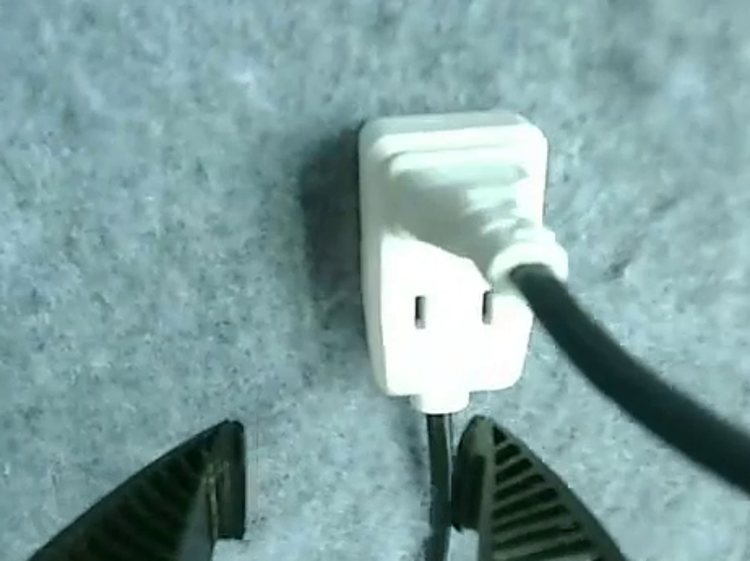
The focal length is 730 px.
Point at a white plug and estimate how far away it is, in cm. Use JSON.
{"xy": [453, 184], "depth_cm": 10.6}
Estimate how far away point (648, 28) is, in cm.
13.1
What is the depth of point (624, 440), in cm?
16.9
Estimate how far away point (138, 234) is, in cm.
14.3
